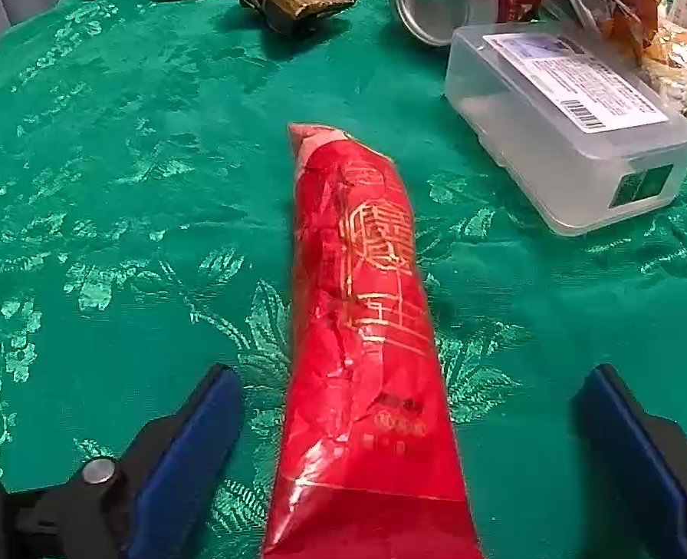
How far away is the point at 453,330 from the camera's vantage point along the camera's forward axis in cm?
12.4

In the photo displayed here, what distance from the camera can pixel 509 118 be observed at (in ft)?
0.459

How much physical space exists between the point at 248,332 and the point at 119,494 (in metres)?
0.064

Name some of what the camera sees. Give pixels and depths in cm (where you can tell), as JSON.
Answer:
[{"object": "long red snack wrapper", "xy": [366, 352], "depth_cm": 8.8}, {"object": "clear plastic box", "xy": [569, 121]}, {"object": "green tablecloth", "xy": [31, 198], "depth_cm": 17.1}]

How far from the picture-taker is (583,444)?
3.99 inches

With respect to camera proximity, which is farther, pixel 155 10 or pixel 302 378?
pixel 155 10

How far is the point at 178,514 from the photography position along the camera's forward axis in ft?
0.258

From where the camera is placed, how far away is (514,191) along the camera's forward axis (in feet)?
0.488

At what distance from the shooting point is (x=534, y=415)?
4.24 inches

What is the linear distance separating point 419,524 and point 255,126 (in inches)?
6.16

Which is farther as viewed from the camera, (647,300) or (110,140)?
(110,140)

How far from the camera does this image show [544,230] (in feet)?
0.455

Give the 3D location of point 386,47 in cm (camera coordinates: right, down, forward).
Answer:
(1.8, -11.1, 20.7)

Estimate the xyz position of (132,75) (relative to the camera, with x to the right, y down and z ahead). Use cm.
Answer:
(-11.7, -10.5, 21.6)

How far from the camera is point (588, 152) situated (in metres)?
0.113

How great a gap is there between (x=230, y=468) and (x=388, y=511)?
0.053 metres

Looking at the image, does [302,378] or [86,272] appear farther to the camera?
[86,272]

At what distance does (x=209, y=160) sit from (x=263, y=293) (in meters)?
0.066
